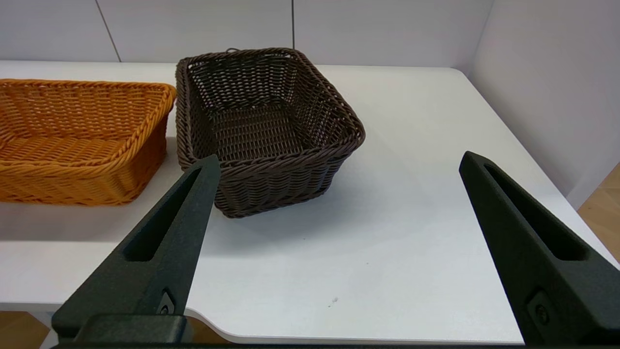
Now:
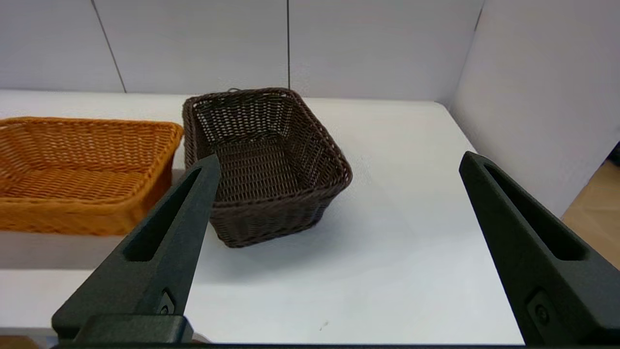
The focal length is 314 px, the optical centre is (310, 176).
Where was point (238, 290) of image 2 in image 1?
[236, 262]
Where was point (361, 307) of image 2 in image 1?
[375, 281]
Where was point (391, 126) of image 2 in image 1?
[404, 92]
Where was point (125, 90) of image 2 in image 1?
[119, 58]
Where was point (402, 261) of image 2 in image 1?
[420, 231]
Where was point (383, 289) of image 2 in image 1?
[400, 261]
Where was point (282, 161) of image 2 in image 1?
[286, 128]
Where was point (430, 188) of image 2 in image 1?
[449, 155]
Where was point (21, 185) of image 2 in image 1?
[4, 153]
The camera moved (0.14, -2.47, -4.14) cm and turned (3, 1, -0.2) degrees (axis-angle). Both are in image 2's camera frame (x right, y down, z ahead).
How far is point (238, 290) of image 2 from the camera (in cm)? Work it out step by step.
In image 1: (236, 262)
Lens distortion: small
Corrected for the turn = (236, 262) rotated by (-3, -1, 0.2) degrees = (229, 280)
Disparity in y = 280 − 290 = -10 px
Pixels from centre = 280 − 176 = 104 px
Depth = (focal length × move down − pixels from centre × move ahead) ÷ disparity = (314 × (-2.47) − 104 × (-4.14)) ÷ (-10) = (-775.58 − (-430.56)) ÷ (-10) = -345.02 ÷ (-10) = 34.5 cm
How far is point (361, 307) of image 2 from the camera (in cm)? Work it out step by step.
In image 1: (375, 281)
Lens distortion: small
Corrected for the turn = (375, 281) rotated by (-3, -1, 0.2) degrees = (370, 299)
Disparity in x = 370 − 361 = 9 px, too small to triangulate
Estimated depth ≈ 32.2 cm
